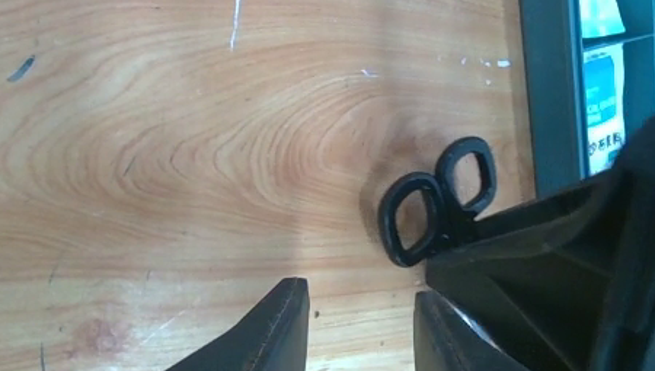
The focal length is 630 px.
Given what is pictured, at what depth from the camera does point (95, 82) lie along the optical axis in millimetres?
173

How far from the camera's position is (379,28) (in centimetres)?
23.2

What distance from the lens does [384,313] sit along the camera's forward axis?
244mm

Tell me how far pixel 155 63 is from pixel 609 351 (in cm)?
14.7

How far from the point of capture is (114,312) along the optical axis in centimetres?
18.0

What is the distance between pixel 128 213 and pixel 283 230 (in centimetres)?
5.3

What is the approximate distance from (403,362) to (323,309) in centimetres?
5.1

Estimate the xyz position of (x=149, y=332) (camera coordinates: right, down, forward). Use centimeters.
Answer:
(-5.2, 4.4, 18.7)

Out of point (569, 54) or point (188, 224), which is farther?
point (569, 54)

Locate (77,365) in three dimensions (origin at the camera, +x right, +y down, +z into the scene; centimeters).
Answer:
(-6.9, 5.0, 17.5)

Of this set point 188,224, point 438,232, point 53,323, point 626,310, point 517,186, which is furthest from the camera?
point 517,186

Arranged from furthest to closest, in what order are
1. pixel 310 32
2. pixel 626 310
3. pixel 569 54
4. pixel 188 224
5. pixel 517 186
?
pixel 517 186 → pixel 569 54 → pixel 310 32 → pixel 188 224 → pixel 626 310

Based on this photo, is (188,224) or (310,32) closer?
(188,224)

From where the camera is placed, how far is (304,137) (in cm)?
21.6

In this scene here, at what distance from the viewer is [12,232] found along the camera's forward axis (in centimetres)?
16.3

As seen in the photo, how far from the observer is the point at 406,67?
24.2cm

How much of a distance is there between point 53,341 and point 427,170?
0.487 feet

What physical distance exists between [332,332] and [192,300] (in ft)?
0.191

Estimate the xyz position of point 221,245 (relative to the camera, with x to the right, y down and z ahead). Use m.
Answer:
(-0.033, 0.019, 0.199)

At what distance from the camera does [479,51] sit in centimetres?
26.7

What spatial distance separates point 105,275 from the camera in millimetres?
178

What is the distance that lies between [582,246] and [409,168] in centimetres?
9.5

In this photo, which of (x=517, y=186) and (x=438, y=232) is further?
(x=517, y=186)
